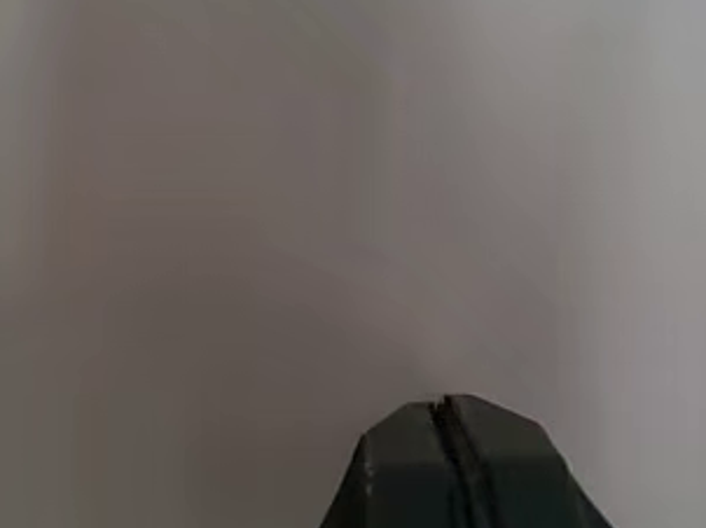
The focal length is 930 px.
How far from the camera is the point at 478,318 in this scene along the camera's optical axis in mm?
113

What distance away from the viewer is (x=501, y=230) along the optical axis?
117 millimetres

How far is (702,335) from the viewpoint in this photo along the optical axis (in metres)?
0.115

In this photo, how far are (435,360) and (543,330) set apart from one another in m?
0.014

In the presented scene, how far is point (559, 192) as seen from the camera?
120mm

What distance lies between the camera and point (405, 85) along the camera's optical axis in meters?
0.123

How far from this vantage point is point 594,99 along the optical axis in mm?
124

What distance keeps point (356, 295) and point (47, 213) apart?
0.037m

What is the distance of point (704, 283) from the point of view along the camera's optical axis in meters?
0.118

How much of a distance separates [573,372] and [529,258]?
1.5 centimetres

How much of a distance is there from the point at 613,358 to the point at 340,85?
0.161 feet

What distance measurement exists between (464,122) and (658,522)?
0.056 meters

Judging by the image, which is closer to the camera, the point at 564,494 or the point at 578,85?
the point at 564,494

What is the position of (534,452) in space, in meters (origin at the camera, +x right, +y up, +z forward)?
(0.015, -0.015, 0.074)

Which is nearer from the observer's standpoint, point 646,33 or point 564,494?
point 564,494

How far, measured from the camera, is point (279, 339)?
110 millimetres

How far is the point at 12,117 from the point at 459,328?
59mm

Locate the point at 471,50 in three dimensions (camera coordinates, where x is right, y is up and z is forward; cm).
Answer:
(1.6, 2.8, 12.5)

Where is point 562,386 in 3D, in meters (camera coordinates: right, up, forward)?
(0.026, -0.015, 0.111)

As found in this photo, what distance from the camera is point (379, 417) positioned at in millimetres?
109
